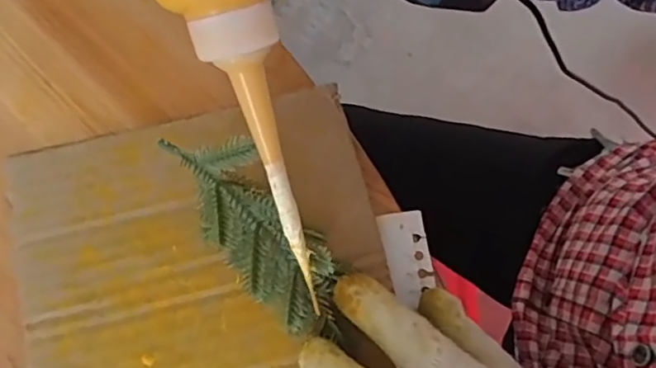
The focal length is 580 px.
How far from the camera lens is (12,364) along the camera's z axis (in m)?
0.26

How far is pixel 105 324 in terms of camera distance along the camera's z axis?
259 mm

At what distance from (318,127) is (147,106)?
8.8 centimetres

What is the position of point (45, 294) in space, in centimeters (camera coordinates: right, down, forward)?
(-12.8, 5.1, 26.3)

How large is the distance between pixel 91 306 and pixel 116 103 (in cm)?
10.3

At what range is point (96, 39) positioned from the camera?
1.003 ft

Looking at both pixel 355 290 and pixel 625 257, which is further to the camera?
pixel 625 257

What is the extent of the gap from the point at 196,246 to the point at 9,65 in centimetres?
14.3

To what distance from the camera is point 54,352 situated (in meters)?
0.26

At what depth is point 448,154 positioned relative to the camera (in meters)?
0.58

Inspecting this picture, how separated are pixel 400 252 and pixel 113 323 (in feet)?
0.44

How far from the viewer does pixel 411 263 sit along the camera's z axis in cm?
27.2

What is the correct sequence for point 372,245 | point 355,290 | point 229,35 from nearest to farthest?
1. point 229,35
2. point 355,290
3. point 372,245

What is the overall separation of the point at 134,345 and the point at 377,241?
0.12 metres

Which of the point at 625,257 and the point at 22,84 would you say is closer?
the point at 22,84

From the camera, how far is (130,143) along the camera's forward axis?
0.928 feet

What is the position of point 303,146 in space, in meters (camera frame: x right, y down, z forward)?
(-0.012, -0.018, 0.280)

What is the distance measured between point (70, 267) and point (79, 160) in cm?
5.2

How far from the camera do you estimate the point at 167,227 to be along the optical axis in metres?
0.27

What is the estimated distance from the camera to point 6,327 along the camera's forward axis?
0.26 m

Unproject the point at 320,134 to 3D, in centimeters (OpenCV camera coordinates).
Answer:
(-0.3, -2.5, 28.4)

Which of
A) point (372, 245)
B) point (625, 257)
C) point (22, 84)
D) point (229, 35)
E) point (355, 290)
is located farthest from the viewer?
point (625, 257)
